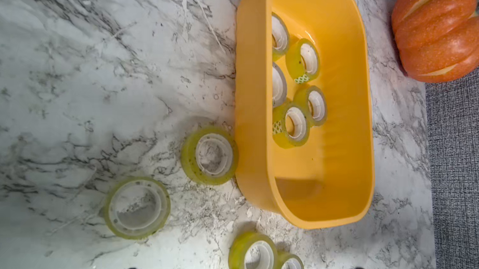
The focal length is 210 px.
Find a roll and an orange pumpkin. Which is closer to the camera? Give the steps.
Roll: pixel (210, 152), depth ≈ 18.3 cm
Orange pumpkin: pixel (442, 33), depth ≈ 39.5 cm
Comparison: 18.3 < 39.5
Closer: roll
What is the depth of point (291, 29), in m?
0.264
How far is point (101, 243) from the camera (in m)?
0.141
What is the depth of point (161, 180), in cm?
16.6
